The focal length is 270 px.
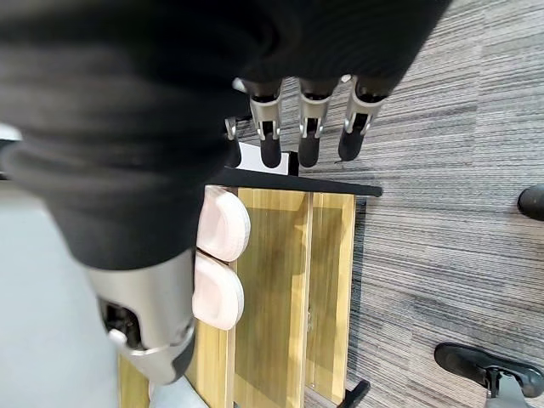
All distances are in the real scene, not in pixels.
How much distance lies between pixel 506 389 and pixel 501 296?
0.532 ft

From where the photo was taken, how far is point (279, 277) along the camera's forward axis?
52.3cm

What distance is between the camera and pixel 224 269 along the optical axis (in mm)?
336

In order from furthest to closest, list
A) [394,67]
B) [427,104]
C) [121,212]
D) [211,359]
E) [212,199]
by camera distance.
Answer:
[427,104]
[211,359]
[212,199]
[394,67]
[121,212]

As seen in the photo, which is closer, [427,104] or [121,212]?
[121,212]

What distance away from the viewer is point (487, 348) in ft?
1.711

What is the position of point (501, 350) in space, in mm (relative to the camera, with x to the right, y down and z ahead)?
(468, 255, 506)

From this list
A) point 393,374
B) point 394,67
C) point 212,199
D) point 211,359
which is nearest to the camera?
point 394,67

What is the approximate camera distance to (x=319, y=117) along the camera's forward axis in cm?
15.2

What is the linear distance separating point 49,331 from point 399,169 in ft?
2.438

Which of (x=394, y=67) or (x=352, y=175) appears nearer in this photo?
(x=394, y=67)

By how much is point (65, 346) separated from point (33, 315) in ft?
0.237

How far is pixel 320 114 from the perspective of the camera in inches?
5.86

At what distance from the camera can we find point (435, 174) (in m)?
0.574

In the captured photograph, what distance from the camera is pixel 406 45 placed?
0.197ft

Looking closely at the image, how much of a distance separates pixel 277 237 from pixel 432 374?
0.471 m

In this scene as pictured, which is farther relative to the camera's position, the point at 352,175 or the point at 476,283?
the point at 352,175

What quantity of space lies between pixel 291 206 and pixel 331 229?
185mm

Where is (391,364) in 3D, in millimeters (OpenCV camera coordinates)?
(323, 357, 651)

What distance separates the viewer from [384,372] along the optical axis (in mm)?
663

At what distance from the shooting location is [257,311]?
563 millimetres

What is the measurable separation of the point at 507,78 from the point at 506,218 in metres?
0.261

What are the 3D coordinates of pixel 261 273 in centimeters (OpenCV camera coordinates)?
(0.5, 11.5, 54.9)
